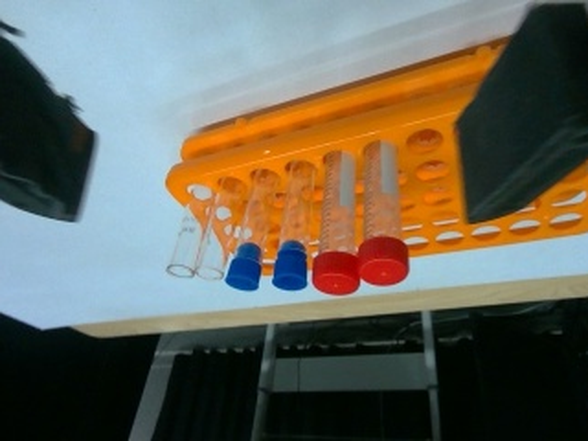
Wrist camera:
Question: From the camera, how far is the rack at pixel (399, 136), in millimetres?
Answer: 195

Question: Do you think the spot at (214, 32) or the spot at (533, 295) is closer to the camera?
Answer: spot at (214, 32)

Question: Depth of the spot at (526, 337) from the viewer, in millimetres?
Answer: 1658

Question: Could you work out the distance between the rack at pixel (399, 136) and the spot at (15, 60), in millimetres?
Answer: 161

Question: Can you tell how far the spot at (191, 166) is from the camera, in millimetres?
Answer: 241

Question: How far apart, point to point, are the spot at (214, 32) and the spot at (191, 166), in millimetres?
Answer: 76

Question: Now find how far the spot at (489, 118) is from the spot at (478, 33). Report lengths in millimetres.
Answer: 155

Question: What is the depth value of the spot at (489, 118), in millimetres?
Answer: 70

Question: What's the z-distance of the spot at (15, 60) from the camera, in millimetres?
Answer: 69

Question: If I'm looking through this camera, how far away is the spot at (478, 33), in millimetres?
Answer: 193

